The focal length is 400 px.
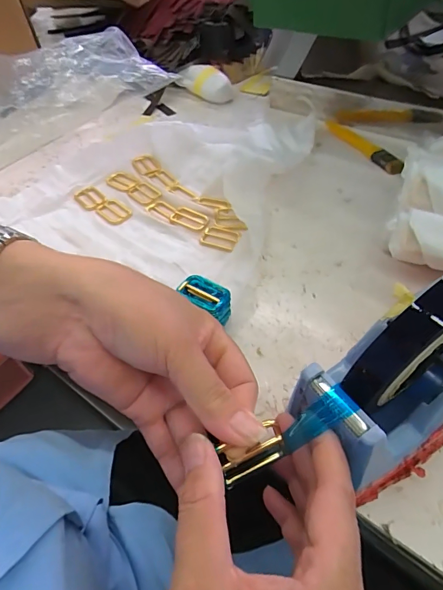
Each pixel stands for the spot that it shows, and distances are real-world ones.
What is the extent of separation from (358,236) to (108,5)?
83.7cm

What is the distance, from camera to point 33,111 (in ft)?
2.093

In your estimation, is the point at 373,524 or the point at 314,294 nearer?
the point at 373,524

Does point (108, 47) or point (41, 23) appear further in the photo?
point (41, 23)

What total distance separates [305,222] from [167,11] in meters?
0.733

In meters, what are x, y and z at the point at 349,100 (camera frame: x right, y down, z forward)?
(0.190, -0.289, 0.591)

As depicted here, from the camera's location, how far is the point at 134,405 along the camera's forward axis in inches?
9.85

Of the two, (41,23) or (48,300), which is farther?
(41,23)

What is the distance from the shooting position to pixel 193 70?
702 mm

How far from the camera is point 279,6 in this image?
1.337ft

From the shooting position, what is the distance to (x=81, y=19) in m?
1.101

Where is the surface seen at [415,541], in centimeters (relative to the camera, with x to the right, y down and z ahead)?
(12.4, 15.7, 25.4)

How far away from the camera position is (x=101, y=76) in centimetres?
67.1

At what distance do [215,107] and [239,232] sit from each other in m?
0.340

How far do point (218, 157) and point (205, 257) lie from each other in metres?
0.161

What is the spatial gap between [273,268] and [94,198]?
264mm

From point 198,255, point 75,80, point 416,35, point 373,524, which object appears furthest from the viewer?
point 416,35

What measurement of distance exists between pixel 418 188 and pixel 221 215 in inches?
8.36

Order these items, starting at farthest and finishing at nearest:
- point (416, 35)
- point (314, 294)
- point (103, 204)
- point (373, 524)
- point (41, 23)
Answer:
point (41, 23), point (416, 35), point (103, 204), point (314, 294), point (373, 524)

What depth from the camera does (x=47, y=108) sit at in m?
0.641

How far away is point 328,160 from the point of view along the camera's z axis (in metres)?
0.553

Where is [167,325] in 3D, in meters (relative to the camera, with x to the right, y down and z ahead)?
(-0.029, 0.016, 0.211)

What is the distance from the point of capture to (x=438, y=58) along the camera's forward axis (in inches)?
27.82
